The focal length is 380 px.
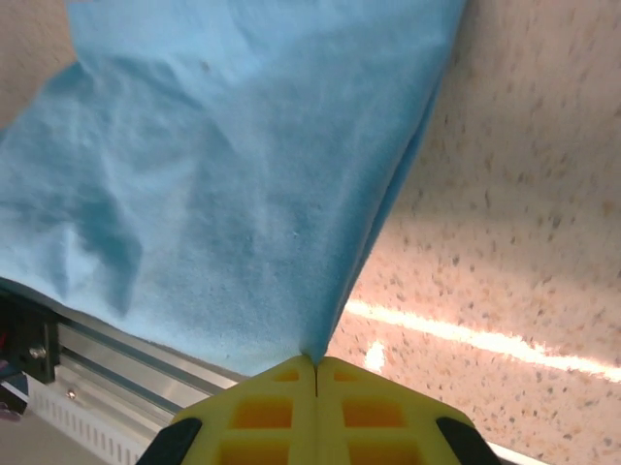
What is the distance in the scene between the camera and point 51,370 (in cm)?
34.5

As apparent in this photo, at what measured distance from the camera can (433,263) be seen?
0.568ft

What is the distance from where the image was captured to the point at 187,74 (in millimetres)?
211

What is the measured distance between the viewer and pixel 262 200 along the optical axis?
17.6cm

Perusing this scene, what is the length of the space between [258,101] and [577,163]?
14.2 cm

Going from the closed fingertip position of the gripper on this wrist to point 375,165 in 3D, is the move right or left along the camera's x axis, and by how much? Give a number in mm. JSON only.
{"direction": "right", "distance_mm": 24}

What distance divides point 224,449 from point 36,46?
0.374 m

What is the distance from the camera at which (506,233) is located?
15.7cm

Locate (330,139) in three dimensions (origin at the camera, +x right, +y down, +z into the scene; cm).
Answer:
(0.8, -4.3, 16.9)

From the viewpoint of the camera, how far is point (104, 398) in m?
0.318

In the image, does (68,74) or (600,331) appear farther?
(68,74)

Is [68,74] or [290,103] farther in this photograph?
[68,74]

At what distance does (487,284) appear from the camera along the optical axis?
163mm

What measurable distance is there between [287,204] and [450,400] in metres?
0.119

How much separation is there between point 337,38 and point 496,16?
6.6 cm

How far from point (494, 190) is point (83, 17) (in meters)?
0.260

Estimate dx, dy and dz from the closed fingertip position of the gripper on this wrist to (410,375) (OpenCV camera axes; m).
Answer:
(0.047, 0.033, 0.092)

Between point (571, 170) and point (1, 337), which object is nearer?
point (571, 170)

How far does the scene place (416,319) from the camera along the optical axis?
0.180 meters

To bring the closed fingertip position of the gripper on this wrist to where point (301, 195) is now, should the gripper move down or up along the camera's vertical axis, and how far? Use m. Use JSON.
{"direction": "up", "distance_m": 0.053}

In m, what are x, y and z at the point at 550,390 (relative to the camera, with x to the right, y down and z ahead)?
(0.099, 0.064, 0.156)

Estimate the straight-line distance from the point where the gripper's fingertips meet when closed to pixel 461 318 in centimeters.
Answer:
10.1

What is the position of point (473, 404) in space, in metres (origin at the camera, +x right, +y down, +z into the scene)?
(0.074, 0.077, 0.172)

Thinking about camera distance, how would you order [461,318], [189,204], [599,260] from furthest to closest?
[189,204] → [461,318] → [599,260]

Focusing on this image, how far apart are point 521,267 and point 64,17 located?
13.72 inches

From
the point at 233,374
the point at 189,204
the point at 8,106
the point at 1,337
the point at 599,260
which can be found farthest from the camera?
the point at 1,337

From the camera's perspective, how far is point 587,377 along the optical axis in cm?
14.9
